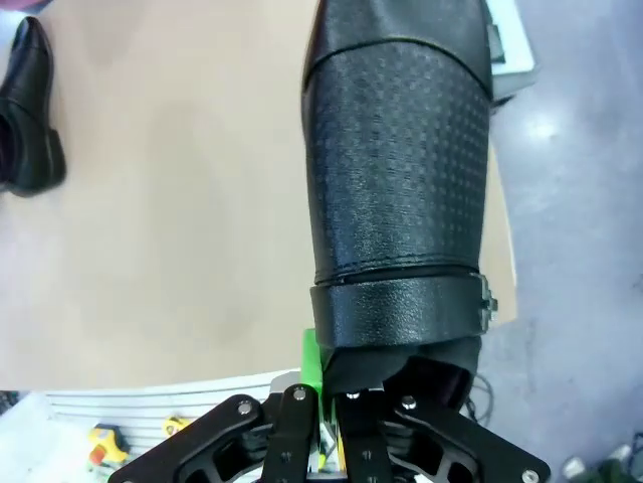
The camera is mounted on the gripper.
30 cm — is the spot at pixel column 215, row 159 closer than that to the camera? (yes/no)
no
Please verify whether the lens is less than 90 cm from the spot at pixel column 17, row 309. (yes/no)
yes
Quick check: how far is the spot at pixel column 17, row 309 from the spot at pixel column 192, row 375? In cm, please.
roughly 37.0 cm
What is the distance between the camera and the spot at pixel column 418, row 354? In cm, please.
roughly 11.1 cm
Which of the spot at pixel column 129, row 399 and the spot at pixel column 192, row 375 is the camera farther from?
the spot at pixel column 129, row 399
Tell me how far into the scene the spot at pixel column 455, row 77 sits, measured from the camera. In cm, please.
roughly 10.7 cm
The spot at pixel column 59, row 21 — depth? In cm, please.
roughly 34.0 cm
